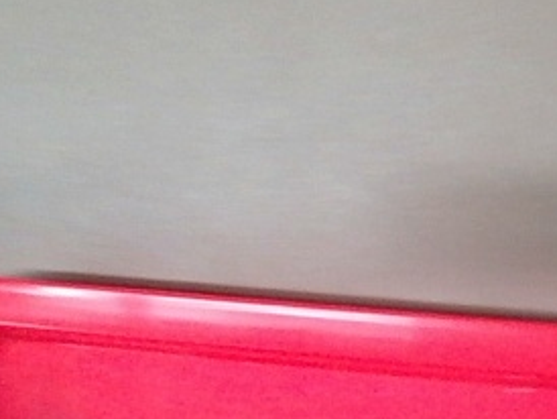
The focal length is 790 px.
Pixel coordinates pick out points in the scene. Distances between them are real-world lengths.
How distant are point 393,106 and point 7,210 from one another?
0.425 feet

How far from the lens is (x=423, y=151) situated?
0.239m

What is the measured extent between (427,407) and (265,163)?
0.091m

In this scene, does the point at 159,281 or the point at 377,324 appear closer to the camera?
the point at 377,324

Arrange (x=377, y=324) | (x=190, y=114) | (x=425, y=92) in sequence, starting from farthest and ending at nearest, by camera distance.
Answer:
(x=190, y=114), (x=425, y=92), (x=377, y=324)

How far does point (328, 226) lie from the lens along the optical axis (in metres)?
0.247

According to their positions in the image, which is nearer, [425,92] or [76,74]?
[425,92]

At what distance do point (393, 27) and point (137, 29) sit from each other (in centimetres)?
7.9

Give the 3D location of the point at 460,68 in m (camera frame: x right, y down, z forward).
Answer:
(0.054, -0.042, 0.236)

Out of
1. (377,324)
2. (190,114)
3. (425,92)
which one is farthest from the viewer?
(190,114)

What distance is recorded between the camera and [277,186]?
0.825ft

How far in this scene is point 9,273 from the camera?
0.908 feet

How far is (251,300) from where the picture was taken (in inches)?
9.04

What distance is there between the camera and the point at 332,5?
24.6 centimetres

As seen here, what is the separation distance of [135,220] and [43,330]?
0.151 feet

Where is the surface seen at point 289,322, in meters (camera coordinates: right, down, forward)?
(0.003, 0.032, 0.223)

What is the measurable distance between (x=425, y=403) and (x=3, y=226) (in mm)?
148

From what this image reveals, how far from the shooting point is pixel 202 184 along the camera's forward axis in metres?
0.258

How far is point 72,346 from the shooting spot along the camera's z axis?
269mm

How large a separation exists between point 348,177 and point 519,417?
0.298ft

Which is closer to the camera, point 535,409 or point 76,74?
point 535,409

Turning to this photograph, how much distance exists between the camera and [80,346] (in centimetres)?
26.8

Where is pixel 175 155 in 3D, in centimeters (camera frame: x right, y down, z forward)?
(-3.1, -1.6, 26.0)
